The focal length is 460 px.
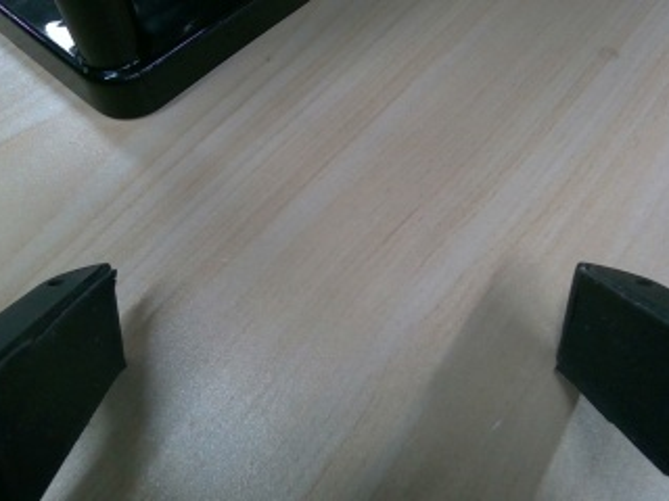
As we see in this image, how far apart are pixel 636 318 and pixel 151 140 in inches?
4.48

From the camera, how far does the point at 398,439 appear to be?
0.302 ft

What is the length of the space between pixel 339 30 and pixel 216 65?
0.041 meters

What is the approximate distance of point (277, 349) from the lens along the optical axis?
9.8cm

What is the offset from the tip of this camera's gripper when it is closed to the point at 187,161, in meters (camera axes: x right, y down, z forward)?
(-0.039, -0.031, 0.003)

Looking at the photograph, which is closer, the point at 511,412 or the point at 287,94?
the point at 511,412

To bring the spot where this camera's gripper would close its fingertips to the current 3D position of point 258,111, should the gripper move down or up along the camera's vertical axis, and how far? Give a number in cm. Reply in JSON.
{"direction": "up", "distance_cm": 4.7}

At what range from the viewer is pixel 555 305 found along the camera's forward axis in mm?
108

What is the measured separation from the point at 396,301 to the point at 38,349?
0.072m

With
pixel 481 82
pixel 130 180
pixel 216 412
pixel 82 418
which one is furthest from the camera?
pixel 481 82

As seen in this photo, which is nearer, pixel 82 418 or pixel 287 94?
pixel 82 418

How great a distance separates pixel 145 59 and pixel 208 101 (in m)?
0.020

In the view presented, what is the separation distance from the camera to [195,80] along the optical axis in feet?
0.424

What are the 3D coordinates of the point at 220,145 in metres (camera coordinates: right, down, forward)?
(-0.031, -0.029, 0.120)

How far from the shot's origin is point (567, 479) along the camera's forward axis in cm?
9.2

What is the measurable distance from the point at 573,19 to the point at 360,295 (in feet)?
0.400

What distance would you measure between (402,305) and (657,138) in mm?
91

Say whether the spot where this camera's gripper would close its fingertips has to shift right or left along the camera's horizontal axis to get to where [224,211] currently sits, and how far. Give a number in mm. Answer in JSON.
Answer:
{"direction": "left", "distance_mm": 27}

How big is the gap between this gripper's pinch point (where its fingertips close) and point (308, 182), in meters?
0.026

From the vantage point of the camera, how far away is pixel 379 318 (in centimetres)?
10.3

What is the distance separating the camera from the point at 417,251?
0.111 meters

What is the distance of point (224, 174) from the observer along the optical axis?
117 mm

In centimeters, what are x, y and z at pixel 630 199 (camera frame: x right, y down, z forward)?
(7.6, -1.3, 12.3)

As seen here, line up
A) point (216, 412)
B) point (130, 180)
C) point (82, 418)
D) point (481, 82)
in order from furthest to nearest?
1. point (481, 82)
2. point (130, 180)
3. point (216, 412)
4. point (82, 418)

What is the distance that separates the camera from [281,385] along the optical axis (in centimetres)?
9.5

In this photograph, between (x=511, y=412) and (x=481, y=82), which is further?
(x=481, y=82)

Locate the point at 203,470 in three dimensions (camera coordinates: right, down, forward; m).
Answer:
(-0.025, 0.043, 0.086)
